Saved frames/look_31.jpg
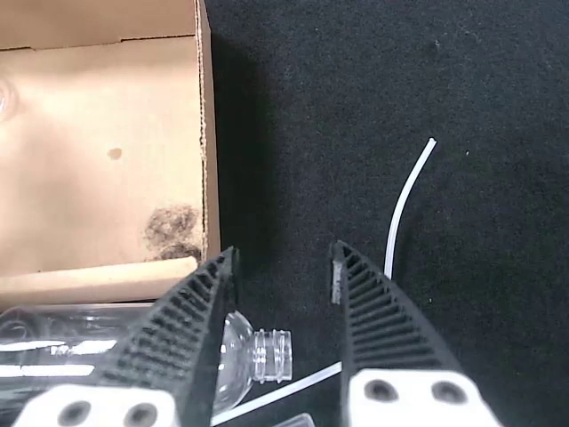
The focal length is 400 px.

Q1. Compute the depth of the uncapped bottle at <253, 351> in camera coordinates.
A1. 15.2 cm.

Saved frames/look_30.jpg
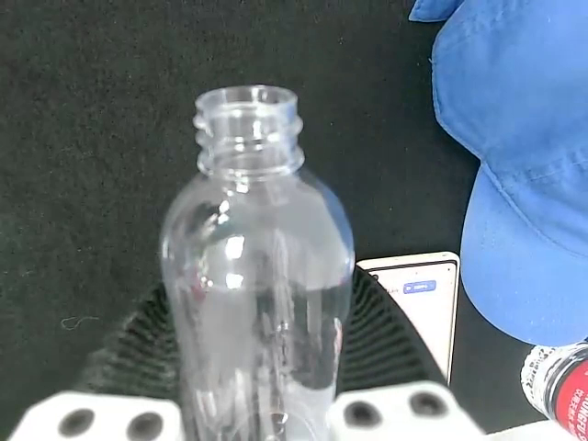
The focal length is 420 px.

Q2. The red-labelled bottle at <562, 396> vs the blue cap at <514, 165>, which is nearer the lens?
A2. The blue cap.

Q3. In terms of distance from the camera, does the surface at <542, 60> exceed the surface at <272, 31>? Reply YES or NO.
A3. NO.

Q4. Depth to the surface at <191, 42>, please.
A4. 20.9 cm.

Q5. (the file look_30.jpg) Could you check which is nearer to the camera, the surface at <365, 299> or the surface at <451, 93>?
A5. The surface at <365, 299>.

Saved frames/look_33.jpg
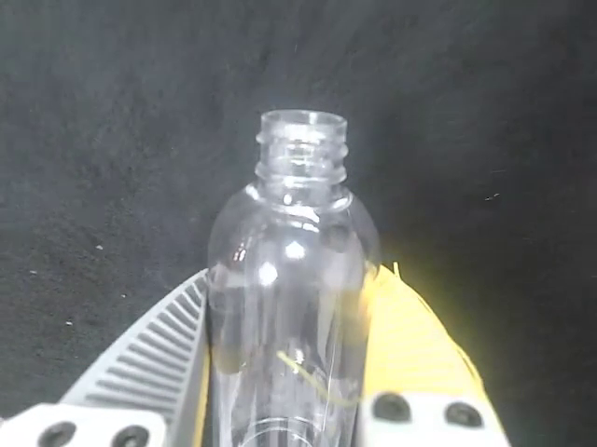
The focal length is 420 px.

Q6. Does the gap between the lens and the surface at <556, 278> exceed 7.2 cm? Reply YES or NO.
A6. YES.

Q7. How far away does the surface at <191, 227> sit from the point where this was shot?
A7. 18.1 cm.

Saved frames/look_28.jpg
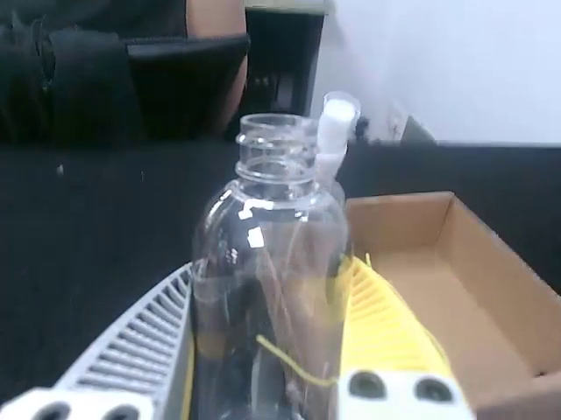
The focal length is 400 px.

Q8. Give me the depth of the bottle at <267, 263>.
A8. 9.2 cm.

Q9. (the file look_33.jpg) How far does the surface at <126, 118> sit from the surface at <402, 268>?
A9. 12.7 cm.

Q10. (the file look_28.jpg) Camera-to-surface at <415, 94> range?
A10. 138.7 cm.

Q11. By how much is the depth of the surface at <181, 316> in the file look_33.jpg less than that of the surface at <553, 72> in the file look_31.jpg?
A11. 11.1 cm.

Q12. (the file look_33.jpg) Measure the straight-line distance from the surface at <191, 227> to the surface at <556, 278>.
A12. 15.0 cm.

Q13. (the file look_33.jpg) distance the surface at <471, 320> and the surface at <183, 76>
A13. 15.3 cm.

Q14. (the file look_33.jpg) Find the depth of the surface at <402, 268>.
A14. 17.6 cm.

